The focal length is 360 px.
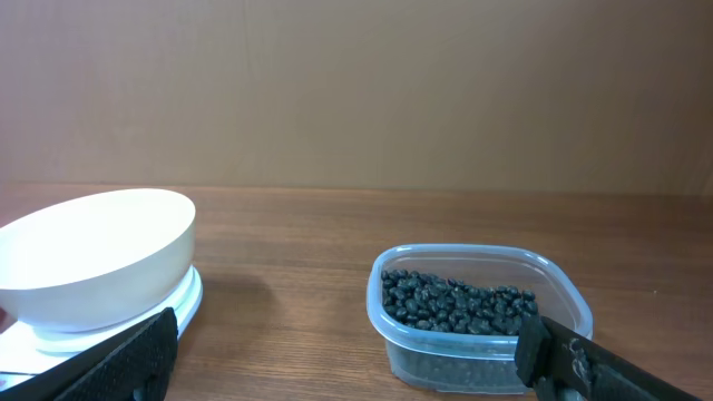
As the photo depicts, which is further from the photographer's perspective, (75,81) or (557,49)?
(75,81)

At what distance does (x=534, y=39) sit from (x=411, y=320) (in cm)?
45.9

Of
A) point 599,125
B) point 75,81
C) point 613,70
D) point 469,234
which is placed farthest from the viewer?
point 75,81

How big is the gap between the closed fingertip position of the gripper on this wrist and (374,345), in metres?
0.251

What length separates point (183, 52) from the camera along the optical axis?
573 millimetres

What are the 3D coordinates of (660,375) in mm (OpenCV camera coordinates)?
(250, 144, 291)

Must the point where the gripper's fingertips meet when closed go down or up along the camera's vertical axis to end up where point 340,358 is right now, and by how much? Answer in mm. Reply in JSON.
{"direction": "down", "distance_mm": 103}

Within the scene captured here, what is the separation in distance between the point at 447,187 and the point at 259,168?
335 mm

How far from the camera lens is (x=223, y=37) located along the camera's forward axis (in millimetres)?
557

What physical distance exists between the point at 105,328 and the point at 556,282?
373 millimetres

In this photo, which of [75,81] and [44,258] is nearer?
[44,258]

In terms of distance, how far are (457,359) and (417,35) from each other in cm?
45.5

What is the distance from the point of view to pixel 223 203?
59.4cm

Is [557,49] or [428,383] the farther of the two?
[557,49]

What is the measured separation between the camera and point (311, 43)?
55.0 centimetres

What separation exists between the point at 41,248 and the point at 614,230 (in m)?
0.678

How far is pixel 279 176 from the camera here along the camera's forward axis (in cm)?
65.2

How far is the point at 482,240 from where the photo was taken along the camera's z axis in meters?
0.480

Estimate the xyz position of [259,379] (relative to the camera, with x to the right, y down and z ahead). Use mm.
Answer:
(-77, 148, 296)

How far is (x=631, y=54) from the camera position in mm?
514

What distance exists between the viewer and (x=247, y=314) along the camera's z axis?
0.363m

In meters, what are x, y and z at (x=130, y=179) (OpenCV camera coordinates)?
(-0.422, -0.037, 0.682)

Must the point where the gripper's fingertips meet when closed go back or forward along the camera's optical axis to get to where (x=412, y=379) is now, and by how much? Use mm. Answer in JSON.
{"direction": "forward", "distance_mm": 185}

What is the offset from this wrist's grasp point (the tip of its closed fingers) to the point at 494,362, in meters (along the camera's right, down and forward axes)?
(0.097, 0.077, 0.150)

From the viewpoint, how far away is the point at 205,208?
0.578m

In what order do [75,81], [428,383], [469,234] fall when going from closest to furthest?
[428,383] < [469,234] < [75,81]

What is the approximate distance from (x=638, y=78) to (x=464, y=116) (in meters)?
0.253
